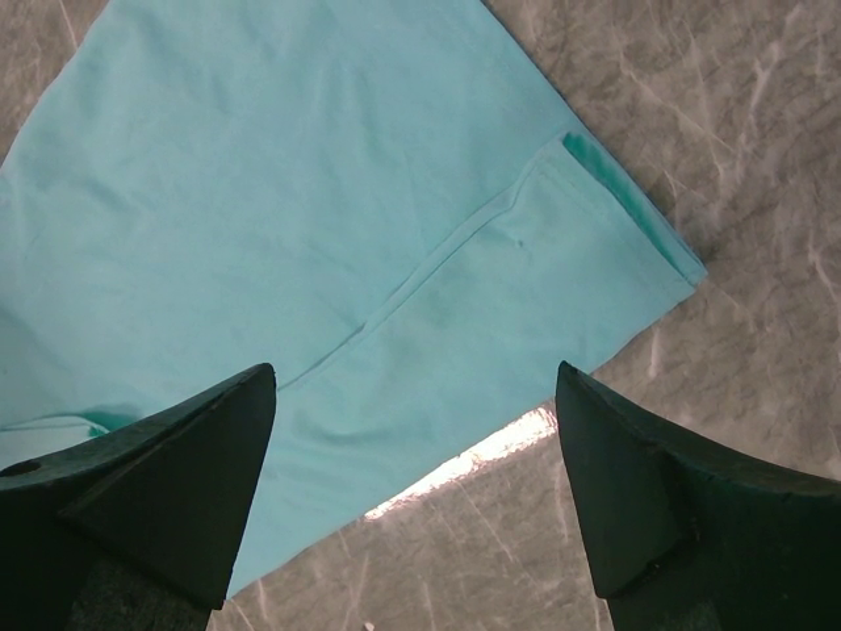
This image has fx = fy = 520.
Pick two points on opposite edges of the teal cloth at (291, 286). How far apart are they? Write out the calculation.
Physical span ≈ 34.6 cm
Edges: (91, 30), (433, 467)
Span in the image = sqrt((433 - 91)^2 + (467 - 30)^2) = 555 px
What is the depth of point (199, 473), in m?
0.101
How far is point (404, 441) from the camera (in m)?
0.302
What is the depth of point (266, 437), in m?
0.142
